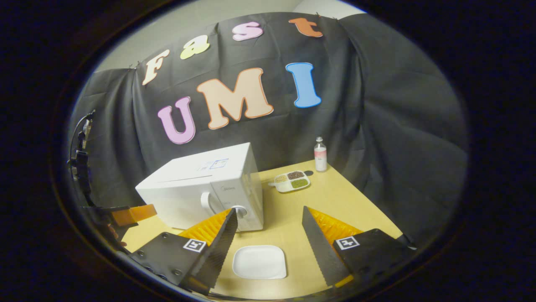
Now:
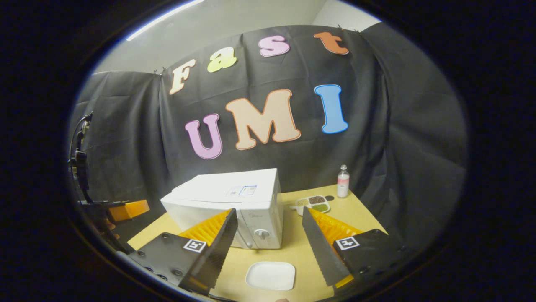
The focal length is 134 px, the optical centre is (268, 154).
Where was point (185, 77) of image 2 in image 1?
[158, 67]
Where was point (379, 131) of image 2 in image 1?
[354, 107]
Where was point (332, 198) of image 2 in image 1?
[311, 172]
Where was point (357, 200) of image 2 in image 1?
[339, 175]
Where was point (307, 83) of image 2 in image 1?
[279, 61]
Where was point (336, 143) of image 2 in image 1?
[310, 117]
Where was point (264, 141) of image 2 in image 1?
[237, 118]
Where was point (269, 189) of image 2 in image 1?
[241, 159]
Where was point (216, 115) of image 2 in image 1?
[187, 98]
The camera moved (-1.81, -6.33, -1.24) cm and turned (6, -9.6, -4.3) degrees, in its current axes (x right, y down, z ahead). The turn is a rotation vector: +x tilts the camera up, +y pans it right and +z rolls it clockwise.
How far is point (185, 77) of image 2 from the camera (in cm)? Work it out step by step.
Same point in image 1: (158, 67)
Lens distortion: too large to triangulate
Estimated depth ≈ 64.0 cm
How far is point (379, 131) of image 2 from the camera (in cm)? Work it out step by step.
Same point in image 1: (354, 107)
Lens distortion: too large to triangulate
Estimated depth ≈ 57.8 cm
